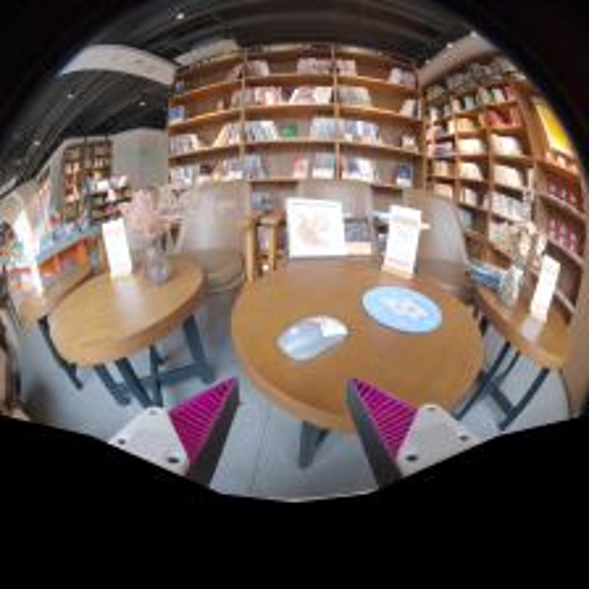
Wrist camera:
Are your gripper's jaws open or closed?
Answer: Your gripper's jaws are open.
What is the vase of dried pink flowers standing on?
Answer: The round wooden table on the left
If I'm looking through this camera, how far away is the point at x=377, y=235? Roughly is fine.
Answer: roughly 1.2 m
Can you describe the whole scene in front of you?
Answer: You are facing a round wooden table with a computer mouse, a blue round mat and some printed signs on it. More small tables and chairs stand around it, and tall shelves filled with books line the walls behind. It looks like a seating area in a bookshop or library.
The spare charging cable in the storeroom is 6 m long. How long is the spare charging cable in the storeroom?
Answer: 6 m
